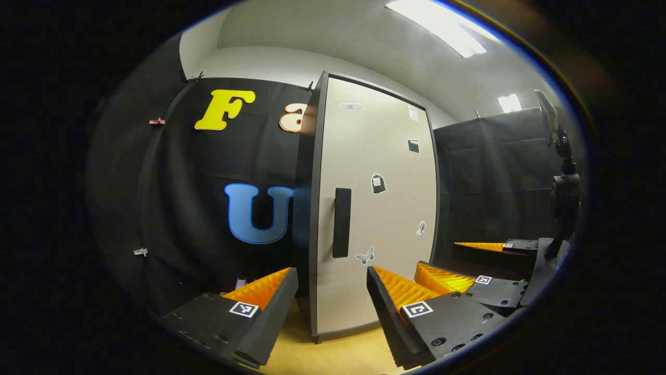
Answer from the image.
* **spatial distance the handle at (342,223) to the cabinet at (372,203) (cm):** 9.7
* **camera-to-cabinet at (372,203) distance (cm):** 35.6
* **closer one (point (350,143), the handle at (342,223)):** handle at (342,223)
